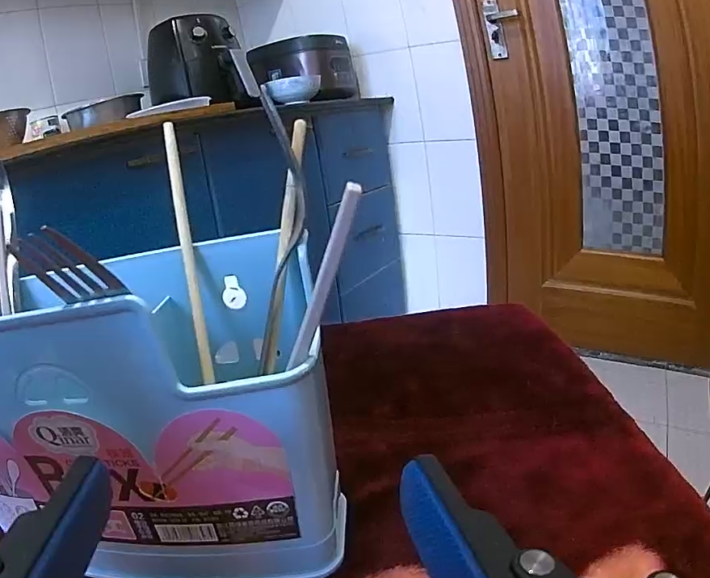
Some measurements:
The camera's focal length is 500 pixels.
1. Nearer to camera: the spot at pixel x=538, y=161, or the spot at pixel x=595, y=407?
The spot at pixel x=595, y=407
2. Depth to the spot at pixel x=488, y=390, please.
Approximately 13.0 in
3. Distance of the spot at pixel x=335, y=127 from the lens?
Approximately 50.2 in
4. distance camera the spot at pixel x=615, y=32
Approximately 42.9 in
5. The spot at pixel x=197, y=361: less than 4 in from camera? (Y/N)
N
